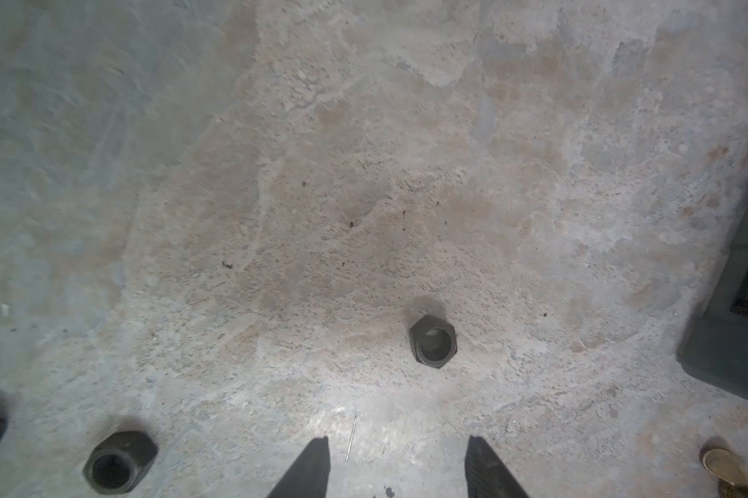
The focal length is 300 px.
**Question:** Does a push to the left in the image carry the black hexagonal metal nut near x=432, y=342 toward or away from the brass-coloured wing nut near x=733, y=491?
**Answer:** away from

**Question:** Going left to right through the image, is the brass-coloured wing nut near x=733, y=491 the first of the black hexagonal metal nut near x=432, y=342 and the brass-coloured wing nut near x=733, y=491 you would count?
**Answer:** no

